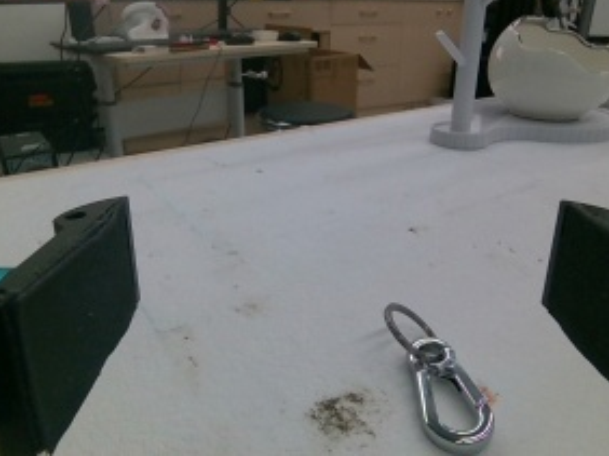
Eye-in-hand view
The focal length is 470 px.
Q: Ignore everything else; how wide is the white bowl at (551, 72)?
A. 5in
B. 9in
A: A
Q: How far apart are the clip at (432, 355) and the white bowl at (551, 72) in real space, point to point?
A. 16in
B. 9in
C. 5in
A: A
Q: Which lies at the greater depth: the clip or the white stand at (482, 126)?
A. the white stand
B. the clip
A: A
